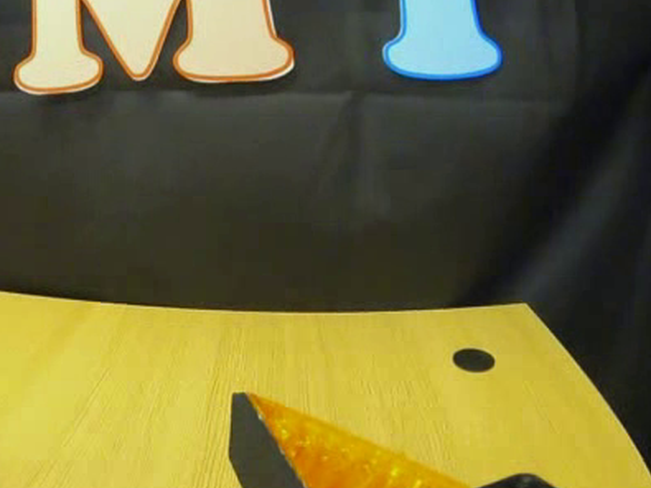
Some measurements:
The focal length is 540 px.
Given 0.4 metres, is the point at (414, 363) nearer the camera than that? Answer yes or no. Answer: no
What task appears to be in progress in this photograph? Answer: No specific task is evident, as the gripper is simply positioned over a bare tabletop.
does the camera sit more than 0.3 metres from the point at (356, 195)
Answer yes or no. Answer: yes
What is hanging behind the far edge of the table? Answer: It is a black cloth backdrop.
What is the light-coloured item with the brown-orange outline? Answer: A cut-out letter, apparently an M
